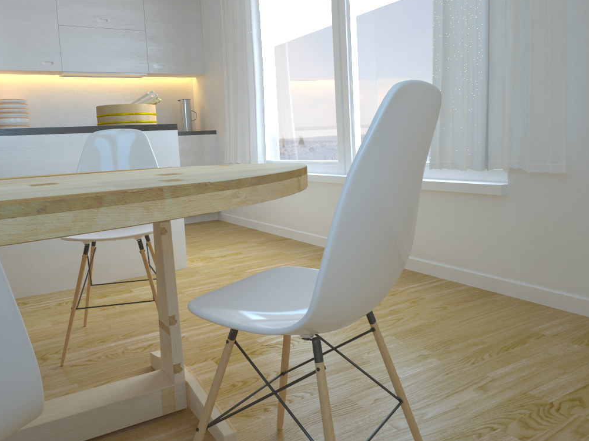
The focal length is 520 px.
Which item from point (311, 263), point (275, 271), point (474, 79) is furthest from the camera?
point (311, 263)

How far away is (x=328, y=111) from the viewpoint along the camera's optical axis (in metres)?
3.79

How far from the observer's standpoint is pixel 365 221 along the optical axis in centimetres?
88

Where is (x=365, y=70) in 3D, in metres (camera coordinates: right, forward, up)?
(0.47, 3.38, 0.99)

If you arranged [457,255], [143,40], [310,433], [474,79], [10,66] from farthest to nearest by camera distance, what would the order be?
1. [143,40]
2. [10,66]
3. [457,255]
4. [474,79]
5. [310,433]

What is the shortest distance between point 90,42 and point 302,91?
224 cm

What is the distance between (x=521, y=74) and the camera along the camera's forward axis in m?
2.23

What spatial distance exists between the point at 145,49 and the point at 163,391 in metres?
4.31

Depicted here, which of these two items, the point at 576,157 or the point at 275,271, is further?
the point at 576,157

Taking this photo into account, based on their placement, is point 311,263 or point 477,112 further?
point 311,263

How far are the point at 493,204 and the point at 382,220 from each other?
1837 millimetres

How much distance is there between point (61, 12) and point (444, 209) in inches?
155

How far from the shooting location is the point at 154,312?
259cm

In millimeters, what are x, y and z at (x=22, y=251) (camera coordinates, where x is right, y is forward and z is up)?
(-1530, 2944, -171)

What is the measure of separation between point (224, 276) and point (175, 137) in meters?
0.95

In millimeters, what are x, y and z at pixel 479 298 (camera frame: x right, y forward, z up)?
(891, 2535, -375)

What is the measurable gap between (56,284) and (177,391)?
1795 mm

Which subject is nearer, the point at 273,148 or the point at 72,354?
the point at 72,354

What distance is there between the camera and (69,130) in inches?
118

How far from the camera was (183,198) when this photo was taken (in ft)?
3.49

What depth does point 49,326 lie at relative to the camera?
8.05ft

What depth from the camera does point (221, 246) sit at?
411 cm

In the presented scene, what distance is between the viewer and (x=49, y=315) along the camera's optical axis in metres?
2.63
